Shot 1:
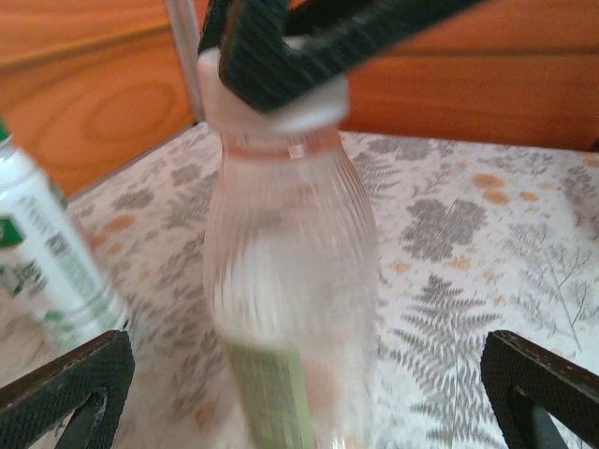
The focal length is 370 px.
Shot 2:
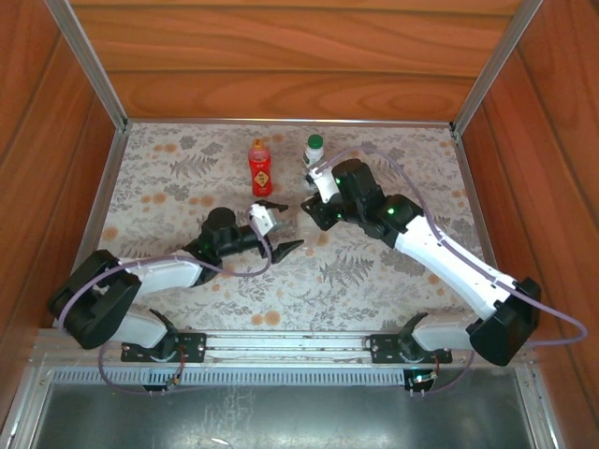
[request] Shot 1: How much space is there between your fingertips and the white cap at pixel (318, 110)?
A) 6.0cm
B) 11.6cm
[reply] A
